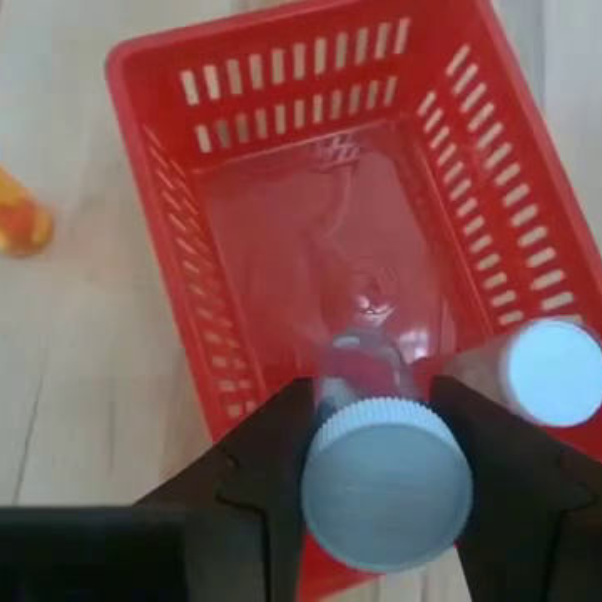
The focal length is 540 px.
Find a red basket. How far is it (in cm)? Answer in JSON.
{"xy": [285, 101], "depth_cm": 18.5}
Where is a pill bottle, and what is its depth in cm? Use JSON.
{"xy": [388, 485], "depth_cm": 8.0}
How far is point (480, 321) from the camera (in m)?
0.200
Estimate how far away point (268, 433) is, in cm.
7.8
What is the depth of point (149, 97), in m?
0.160
